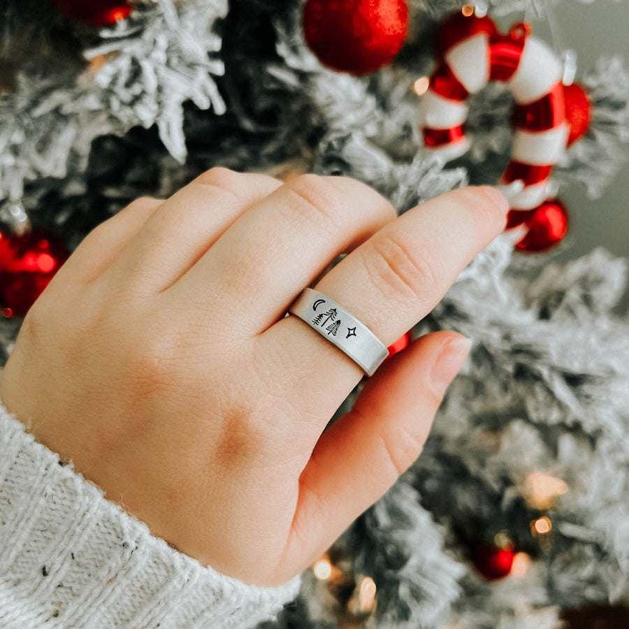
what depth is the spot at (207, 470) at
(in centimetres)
13 cm

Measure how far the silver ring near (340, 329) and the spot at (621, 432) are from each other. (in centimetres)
10 cm

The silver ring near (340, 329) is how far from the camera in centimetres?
13 cm

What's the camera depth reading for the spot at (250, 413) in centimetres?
13 cm

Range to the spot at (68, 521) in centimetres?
13 cm

